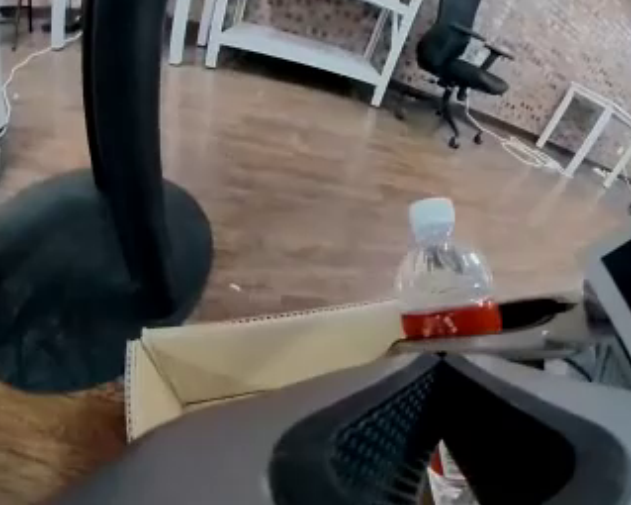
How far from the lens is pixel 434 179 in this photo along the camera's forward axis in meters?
1.157

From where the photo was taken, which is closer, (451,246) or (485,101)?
(451,246)

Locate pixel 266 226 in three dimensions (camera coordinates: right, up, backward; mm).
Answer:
(-122, 62, -770)

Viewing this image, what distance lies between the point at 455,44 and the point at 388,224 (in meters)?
1.255

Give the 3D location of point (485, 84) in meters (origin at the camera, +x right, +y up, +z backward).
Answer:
(0.879, 0.939, -1.281)

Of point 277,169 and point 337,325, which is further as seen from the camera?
point 277,169

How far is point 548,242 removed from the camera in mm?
1001

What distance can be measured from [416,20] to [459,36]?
27.39 inches

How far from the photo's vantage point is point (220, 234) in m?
0.725

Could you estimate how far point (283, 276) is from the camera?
0.677 m

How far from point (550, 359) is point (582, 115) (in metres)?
3.579

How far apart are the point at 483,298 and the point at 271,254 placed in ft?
1.933

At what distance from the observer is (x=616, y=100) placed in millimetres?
1820

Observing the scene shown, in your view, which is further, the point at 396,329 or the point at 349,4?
the point at 349,4

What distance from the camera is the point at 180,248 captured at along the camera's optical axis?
66.3 cm

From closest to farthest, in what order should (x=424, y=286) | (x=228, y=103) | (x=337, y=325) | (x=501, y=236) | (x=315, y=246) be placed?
1. (x=424, y=286)
2. (x=337, y=325)
3. (x=315, y=246)
4. (x=501, y=236)
5. (x=228, y=103)

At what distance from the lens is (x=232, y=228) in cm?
74.6

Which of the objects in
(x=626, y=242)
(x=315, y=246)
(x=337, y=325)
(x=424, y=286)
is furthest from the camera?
(x=315, y=246)

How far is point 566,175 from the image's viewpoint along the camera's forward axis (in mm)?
1833

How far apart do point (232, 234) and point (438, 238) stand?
0.616 meters

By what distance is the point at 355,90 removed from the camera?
71.26 inches

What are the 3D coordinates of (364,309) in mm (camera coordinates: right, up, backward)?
(61, -75, -387)

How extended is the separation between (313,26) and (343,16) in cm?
22.2
